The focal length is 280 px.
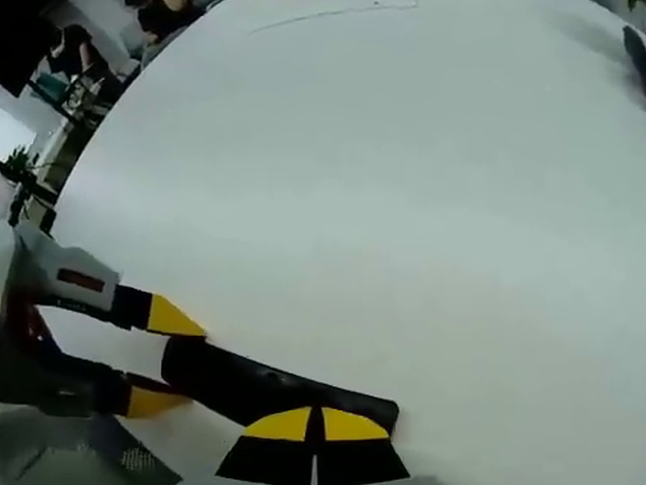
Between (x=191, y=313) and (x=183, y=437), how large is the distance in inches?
3.59

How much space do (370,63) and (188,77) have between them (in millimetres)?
319

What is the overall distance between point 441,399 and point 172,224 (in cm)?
24.0

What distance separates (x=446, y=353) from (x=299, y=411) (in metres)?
0.078

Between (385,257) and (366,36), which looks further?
(366,36)

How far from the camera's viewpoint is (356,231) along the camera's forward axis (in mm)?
166

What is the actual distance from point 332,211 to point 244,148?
0.366ft

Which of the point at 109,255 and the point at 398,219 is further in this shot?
the point at 109,255

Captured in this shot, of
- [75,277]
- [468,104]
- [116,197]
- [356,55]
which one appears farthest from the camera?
[116,197]

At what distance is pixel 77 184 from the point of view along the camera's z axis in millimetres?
404

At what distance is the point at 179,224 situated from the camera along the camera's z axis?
22.1 centimetres

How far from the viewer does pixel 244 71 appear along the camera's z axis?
1.005 feet

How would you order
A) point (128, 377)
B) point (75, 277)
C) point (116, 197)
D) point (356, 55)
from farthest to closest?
point (116, 197) > point (356, 55) > point (128, 377) > point (75, 277)

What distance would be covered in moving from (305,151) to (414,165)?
0.082 m

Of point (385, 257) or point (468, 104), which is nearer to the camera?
point (385, 257)

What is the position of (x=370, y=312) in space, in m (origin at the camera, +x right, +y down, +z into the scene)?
(0.025, 0.037, 0.144)

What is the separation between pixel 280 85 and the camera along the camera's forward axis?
259 millimetres

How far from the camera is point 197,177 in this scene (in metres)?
0.238

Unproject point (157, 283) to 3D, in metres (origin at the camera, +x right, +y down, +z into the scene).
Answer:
(-0.136, 0.031, 0.203)

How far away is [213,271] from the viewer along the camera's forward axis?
187mm

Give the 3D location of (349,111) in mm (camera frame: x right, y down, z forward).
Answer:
(22, -107, 210)

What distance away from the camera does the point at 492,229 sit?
0.140 m

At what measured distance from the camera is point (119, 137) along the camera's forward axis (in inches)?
15.33
